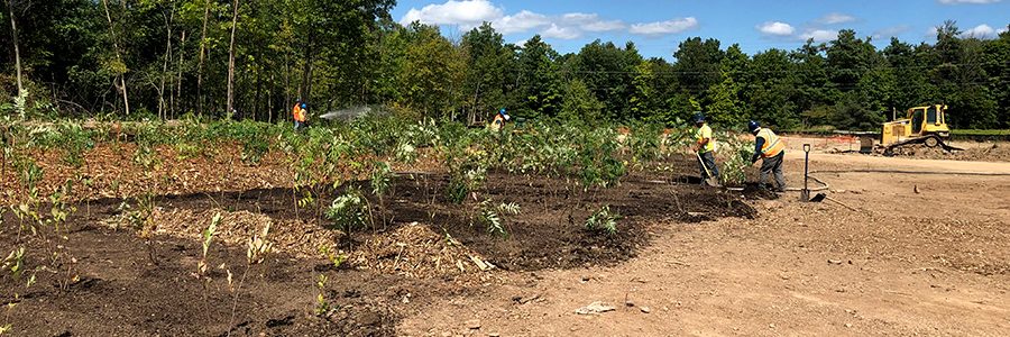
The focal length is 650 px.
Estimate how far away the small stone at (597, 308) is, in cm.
470.9
